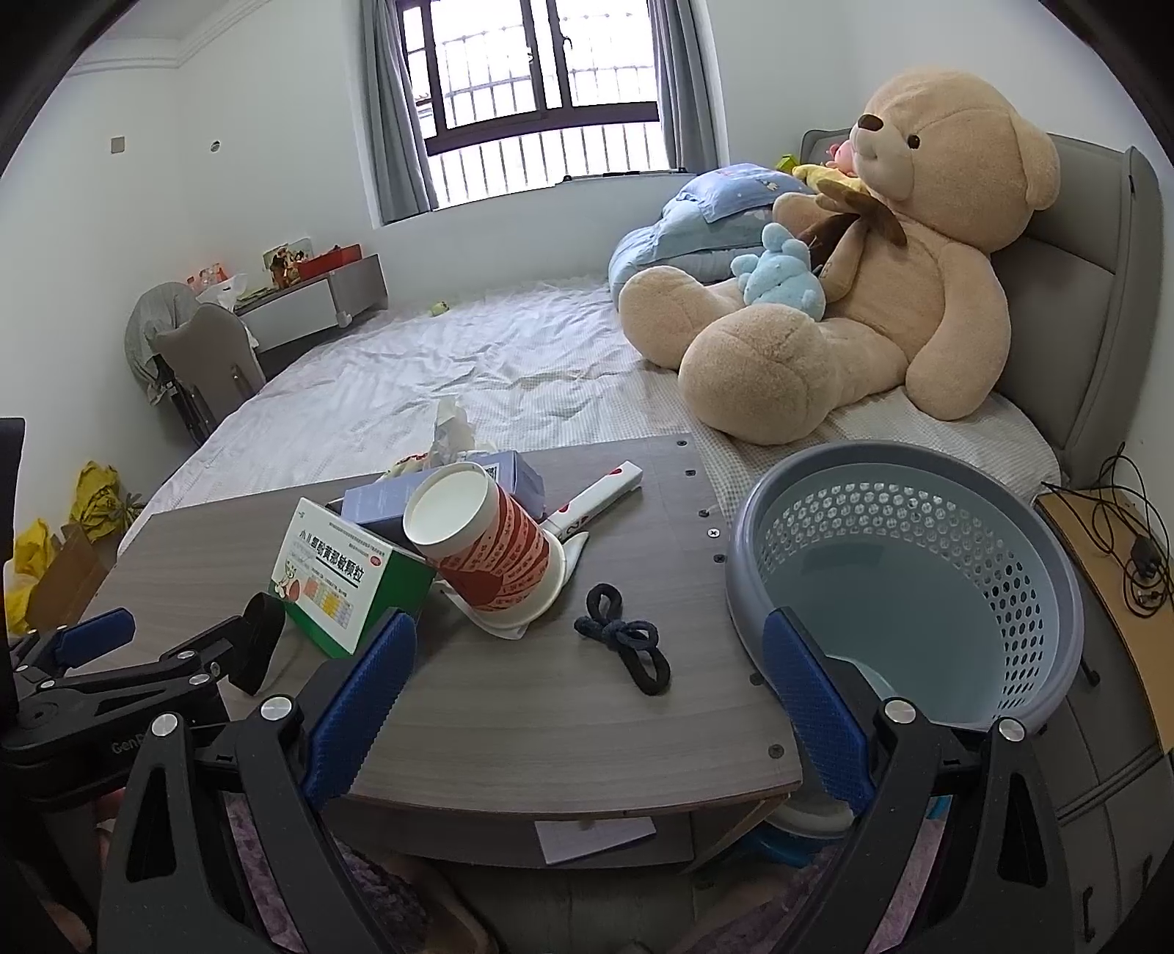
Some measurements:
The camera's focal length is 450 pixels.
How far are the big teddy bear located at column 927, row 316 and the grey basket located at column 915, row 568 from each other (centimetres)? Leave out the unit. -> 55.7
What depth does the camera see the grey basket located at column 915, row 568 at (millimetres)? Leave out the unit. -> 340
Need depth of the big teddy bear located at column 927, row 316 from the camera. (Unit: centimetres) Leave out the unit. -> 59.2
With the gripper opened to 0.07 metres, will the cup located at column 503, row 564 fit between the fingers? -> Yes.
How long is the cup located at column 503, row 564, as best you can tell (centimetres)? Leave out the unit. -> 10.1
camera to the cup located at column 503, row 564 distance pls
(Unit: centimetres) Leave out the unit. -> 22.9
